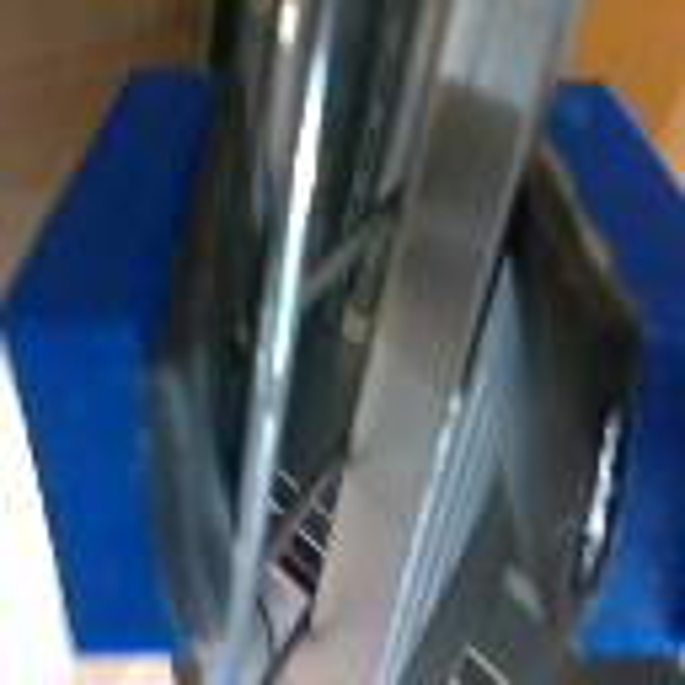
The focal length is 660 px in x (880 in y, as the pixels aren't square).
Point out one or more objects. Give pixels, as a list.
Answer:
- clamp (361,377)

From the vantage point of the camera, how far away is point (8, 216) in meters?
0.145

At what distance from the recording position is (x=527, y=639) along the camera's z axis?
242 millimetres

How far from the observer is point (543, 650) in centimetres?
24.0

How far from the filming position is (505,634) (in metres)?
0.242

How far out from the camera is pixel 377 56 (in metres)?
0.273

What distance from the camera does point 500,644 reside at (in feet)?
0.784

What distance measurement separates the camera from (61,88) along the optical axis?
5.87 inches
